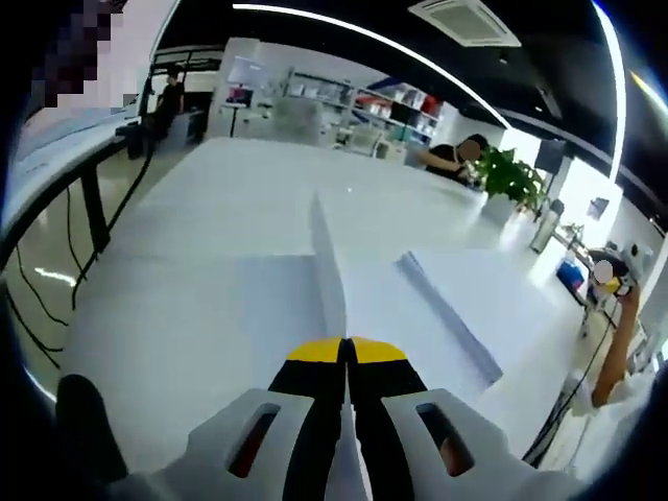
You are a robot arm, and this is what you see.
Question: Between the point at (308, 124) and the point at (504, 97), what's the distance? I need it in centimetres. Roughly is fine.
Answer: 483 centimetres

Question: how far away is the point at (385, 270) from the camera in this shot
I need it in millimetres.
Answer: 290 millimetres

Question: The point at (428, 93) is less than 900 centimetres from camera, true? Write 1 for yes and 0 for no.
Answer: 1

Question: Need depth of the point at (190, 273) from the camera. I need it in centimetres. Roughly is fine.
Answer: 19 centimetres

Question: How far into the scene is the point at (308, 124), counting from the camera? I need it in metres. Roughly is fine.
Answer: 1.43 metres

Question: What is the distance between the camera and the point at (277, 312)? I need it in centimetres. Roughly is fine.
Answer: 19 centimetres

